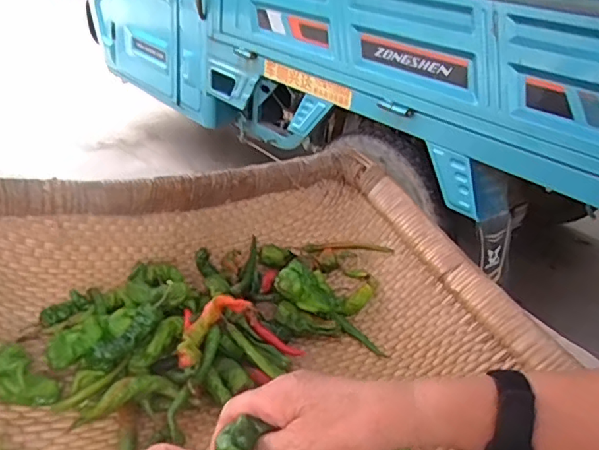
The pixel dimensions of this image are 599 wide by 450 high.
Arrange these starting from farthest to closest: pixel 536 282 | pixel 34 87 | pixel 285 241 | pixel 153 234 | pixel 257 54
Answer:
1. pixel 34 87
2. pixel 536 282
3. pixel 257 54
4. pixel 285 241
5. pixel 153 234

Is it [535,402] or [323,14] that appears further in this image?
[323,14]

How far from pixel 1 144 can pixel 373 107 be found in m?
1.567

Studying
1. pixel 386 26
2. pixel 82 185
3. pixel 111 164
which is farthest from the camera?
pixel 111 164

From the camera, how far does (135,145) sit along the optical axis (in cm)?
221.3

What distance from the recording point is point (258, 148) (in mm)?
1834

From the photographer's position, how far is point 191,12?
5.545 feet

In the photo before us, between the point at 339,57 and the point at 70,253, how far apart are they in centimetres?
85.1

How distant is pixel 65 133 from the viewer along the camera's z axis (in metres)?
2.195

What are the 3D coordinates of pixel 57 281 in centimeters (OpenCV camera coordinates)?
(-26.7, 6.2, 58.4)

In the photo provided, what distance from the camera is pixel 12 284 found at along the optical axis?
1.819 feet

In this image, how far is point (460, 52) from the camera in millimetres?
1020

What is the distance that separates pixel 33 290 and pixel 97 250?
0.253 feet

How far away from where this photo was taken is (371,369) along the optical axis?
576mm

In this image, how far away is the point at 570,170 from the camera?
0.926 meters

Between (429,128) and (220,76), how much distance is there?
78.7cm

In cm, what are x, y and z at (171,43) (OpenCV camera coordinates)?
(-44.7, -63.2, 184.9)

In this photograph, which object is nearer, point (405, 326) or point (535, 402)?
point (535, 402)

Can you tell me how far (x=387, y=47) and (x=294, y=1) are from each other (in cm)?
31.8

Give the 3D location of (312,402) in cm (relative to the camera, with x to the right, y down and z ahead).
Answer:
(0.8, 11.0, 32.7)

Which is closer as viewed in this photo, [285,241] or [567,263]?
[285,241]

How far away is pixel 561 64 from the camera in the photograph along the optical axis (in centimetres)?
90.7

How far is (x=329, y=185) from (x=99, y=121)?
1846 millimetres
